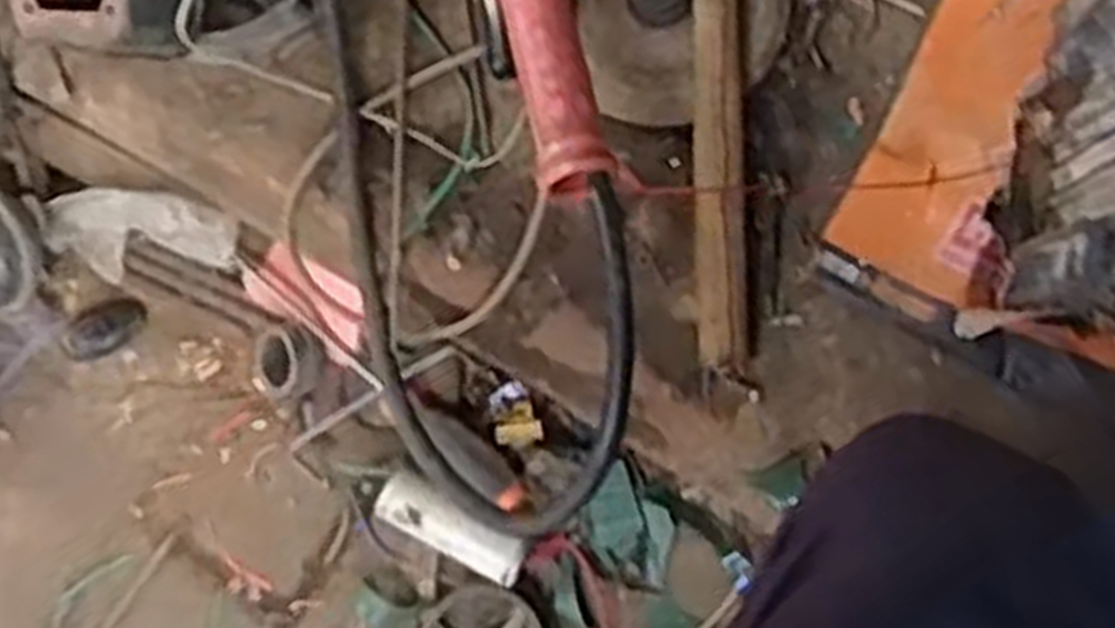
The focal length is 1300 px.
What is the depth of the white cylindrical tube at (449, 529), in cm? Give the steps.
Opposite edges: (379, 489), (522, 565)
Actual size ≈ 10.4 cm
Apparent size = √((522 − 379)² + (565 − 489)²) = 162 px
Depth = focal length × actual size ÷ apparent size = 1300 × 10.4 ÷ 162 = 83.5 cm
